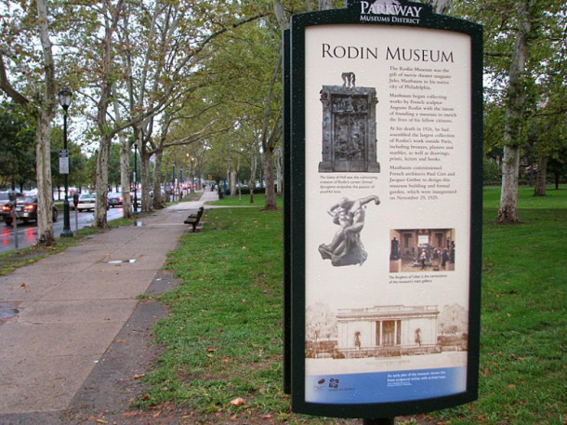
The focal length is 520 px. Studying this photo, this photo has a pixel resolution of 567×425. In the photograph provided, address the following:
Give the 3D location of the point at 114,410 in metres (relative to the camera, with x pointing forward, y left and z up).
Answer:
(3.92, 1.28, -1.50)

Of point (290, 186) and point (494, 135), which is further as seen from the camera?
point (494, 135)

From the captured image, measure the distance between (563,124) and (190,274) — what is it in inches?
688

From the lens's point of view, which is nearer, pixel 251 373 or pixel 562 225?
pixel 251 373

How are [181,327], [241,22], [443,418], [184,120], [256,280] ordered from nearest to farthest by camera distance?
[443,418] → [181,327] → [256,280] → [241,22] → [184,120]

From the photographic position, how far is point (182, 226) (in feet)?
68.5

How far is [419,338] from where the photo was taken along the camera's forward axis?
2668 millimetres

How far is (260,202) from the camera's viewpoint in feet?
145

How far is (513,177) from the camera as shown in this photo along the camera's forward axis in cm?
1683

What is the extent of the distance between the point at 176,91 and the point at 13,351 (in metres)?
15.7

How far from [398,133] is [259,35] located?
20.7 metres

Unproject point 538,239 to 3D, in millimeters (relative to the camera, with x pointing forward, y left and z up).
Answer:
(12398, -6106, -645)

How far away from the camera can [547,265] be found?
29.5 ft

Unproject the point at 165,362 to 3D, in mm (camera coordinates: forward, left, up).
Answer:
(4820, 1094, -1392)

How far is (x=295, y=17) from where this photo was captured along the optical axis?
248cm

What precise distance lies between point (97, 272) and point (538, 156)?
69.1 ft

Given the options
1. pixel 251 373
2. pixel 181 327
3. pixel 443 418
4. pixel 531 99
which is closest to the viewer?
pixel 443 418

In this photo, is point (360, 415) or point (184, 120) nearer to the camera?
point (360, 415)

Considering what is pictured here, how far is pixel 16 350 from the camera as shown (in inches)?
209

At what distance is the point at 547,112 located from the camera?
15.3m

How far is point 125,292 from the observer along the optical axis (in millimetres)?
8117

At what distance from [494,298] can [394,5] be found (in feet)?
17.6

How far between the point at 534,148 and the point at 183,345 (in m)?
18.9
